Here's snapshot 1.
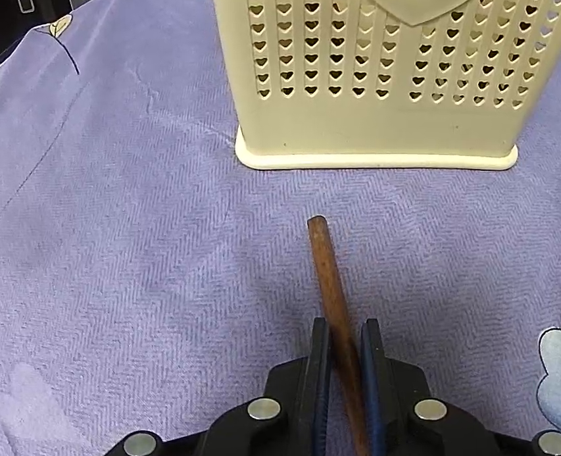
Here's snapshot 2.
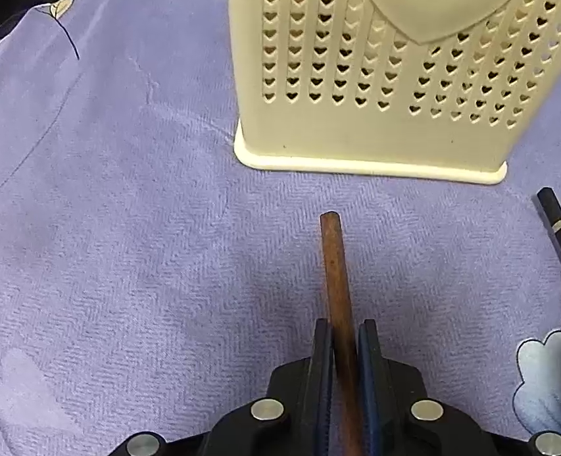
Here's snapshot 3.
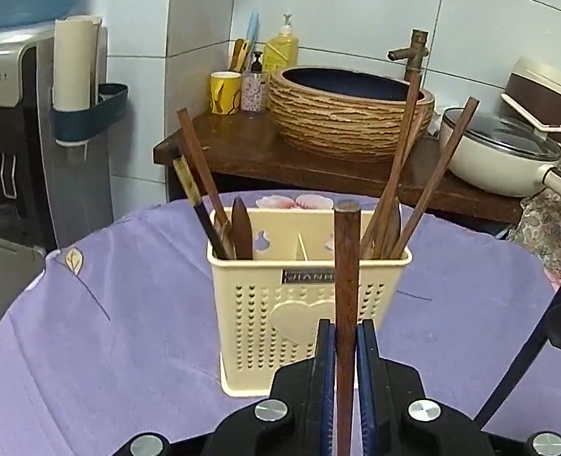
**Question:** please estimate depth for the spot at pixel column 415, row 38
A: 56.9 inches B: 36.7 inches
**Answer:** B

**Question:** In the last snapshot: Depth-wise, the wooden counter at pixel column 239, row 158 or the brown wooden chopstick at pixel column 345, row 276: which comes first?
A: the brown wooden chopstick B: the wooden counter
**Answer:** A

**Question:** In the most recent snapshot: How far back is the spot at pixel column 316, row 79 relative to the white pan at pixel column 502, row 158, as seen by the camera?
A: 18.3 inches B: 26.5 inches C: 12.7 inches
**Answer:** C

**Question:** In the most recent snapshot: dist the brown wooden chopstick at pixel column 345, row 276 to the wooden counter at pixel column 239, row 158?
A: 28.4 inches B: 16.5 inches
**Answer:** A

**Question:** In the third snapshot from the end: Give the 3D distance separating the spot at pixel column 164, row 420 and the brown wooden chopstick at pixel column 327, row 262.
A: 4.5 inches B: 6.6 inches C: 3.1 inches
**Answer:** C

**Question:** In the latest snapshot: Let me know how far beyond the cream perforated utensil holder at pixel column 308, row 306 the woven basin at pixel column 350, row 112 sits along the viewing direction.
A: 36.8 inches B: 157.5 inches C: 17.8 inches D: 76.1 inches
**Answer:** C

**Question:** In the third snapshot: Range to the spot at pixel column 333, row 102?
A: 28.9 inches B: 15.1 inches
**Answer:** A

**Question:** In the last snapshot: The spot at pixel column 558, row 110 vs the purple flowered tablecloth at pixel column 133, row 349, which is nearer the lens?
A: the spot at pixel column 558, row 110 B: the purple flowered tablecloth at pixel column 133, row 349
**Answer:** B

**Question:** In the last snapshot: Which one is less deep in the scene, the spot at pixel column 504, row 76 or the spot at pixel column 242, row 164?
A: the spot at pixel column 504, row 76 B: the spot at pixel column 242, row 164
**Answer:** B

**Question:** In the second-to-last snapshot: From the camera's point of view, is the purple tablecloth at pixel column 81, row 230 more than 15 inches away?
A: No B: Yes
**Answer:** A

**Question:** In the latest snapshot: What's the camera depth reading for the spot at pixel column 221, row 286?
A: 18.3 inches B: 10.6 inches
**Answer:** B

